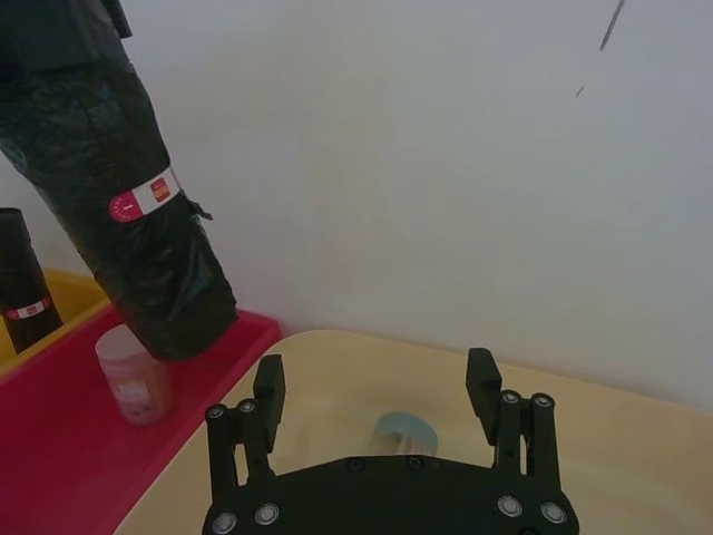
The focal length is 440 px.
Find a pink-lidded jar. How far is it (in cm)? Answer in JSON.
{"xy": [137, 378], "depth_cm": 35.8}
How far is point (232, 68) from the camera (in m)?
0.323
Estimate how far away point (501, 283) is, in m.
0.334
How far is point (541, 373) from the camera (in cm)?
33.6
